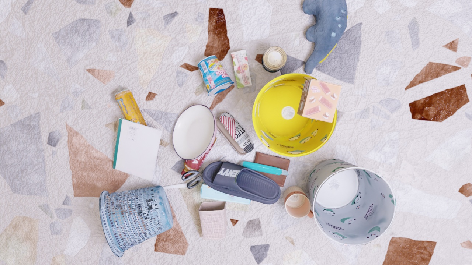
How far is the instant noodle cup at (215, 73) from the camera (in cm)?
112.5
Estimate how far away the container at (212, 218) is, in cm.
118.3
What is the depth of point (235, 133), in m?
1.13
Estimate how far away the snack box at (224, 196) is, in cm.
117.4
